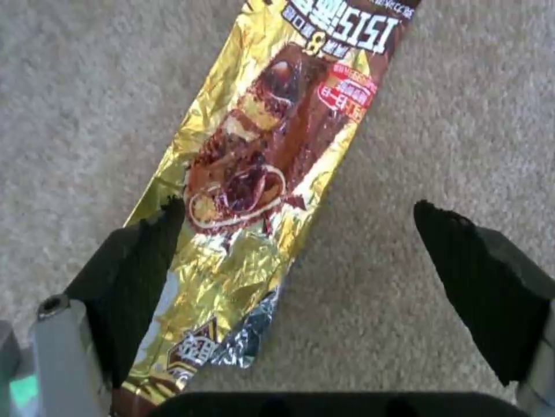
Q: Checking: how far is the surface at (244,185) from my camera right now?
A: about 13.0 centimeters
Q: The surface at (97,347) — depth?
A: about 7.0 centimeters
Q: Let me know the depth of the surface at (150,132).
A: about 14.1 centimeters
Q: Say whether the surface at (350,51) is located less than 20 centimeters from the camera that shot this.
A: yes
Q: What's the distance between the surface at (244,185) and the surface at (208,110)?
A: about 3.2 centimeters
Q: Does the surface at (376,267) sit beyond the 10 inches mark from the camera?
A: no
